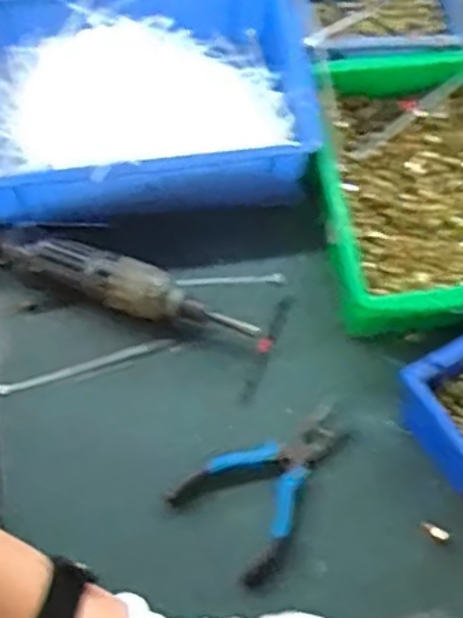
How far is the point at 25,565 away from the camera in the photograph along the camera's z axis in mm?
384

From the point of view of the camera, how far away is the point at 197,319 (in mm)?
643

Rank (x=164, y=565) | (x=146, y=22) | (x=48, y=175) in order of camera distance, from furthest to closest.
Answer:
(x=146, y=22)
(x=48, y=175)
(x=164, y=565)

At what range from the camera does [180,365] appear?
0.64 meters

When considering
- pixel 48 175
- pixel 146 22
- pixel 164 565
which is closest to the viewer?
pixel 164 565

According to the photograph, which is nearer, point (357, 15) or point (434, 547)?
point (434, 547)

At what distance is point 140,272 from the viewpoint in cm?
64.0

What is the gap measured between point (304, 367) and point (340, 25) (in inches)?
12.65

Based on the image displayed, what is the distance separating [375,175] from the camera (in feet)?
2.33

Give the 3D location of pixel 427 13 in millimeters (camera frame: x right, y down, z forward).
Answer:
(189, -286, 784)

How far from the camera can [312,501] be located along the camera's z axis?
0.59 m

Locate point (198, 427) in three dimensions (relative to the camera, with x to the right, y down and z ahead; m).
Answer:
(-0.026, 0.093, 0.610)

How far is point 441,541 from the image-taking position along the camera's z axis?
585mm

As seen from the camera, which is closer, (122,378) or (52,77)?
(122,378)

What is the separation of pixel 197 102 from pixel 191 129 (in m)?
0.03

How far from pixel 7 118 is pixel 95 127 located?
0.274 ft

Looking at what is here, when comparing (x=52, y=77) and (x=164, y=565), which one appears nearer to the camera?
(x=164, y=565)

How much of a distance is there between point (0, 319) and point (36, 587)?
314mm

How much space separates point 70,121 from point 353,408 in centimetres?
39.1

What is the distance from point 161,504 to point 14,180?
0.28 m

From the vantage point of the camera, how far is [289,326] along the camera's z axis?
0.66 meters

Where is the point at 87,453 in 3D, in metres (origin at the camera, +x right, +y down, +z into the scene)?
(-0.112, 0.112, 0.598)

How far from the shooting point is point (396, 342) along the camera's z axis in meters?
0.67
